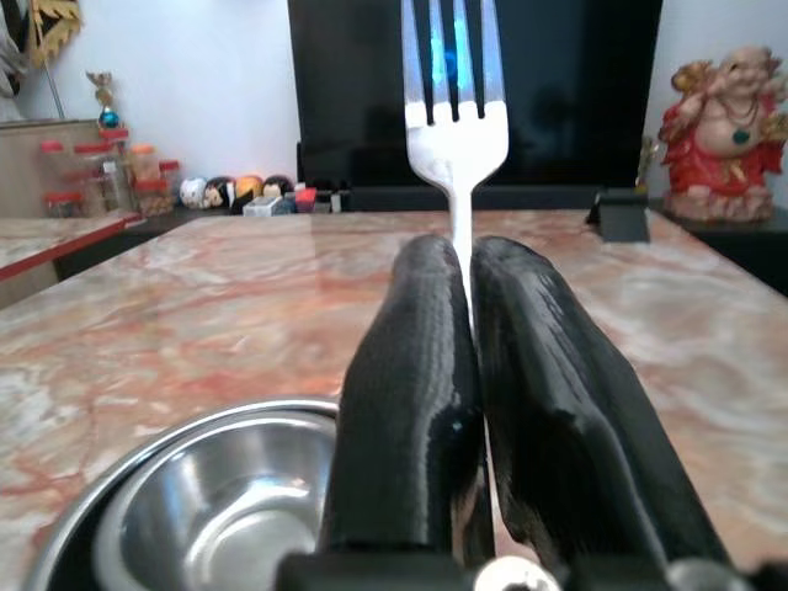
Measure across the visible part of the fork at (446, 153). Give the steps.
Actual size ≈ 2.4 cm
Opposite edges: (409, 155), (508, 151)
Size in the image = √((508 - 409)² + (155 - 151)²) = 99 px
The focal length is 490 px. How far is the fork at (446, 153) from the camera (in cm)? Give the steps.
Depth = focal length × actual size / size in the image = 490 × 2.4 / 99 = 11.9 cm
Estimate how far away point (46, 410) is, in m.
0.378
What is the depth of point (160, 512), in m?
0.240
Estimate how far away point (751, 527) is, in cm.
24.8
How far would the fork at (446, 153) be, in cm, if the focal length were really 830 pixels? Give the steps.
Depth = focal length × actual size / size in the image = 830 × 2.4 / 99 = 20.1 cm
